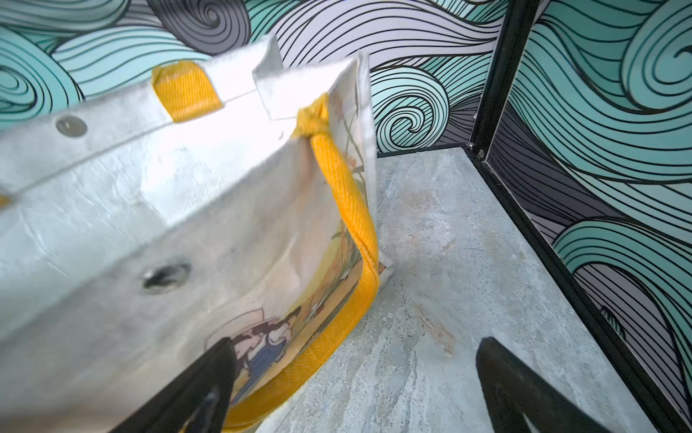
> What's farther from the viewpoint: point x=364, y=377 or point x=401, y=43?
The farther one is point x=401, y=43.
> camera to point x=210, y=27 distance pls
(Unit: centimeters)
Approximately 35.8 cm.
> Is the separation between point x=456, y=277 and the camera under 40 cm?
yep
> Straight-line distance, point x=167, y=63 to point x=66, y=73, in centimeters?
Best guess: 14.9 cm.
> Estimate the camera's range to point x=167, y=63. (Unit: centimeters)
It's 38.1 cm away.
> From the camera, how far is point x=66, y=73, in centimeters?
I'd estimate 37.0 cm.
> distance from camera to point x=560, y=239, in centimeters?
Somewhere near 36.9 cm.
